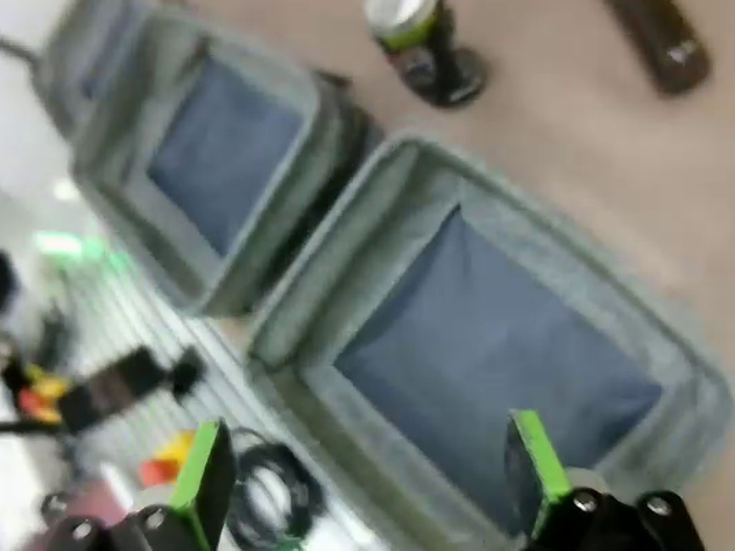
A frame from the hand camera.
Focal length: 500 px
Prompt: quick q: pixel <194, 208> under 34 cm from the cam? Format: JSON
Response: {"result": false}

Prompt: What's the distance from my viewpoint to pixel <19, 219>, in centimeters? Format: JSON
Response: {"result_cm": 72.7}

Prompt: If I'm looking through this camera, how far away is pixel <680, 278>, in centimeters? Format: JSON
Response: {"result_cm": 30.4}

